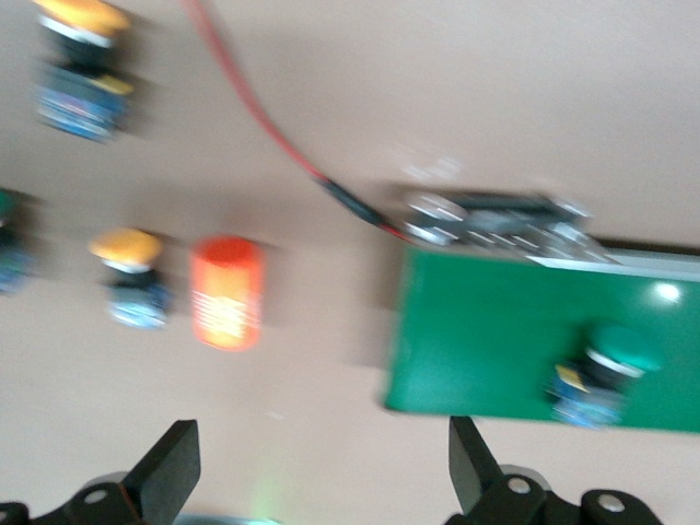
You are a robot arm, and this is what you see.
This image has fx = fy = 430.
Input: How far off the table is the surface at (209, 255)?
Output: 1.2 in
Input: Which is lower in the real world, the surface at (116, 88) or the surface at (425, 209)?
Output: The surface at (116, 88)
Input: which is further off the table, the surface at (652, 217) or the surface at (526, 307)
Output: The surface at (526, 307)
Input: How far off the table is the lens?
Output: 12.0 in
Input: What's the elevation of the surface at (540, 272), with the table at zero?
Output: 2.8 in
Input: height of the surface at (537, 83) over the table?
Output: 0.0 in
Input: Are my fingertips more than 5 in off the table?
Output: Yes
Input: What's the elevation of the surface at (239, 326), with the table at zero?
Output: 1.6 in
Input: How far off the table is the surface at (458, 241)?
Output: 2.5 in
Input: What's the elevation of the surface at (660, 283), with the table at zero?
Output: 2.7 in
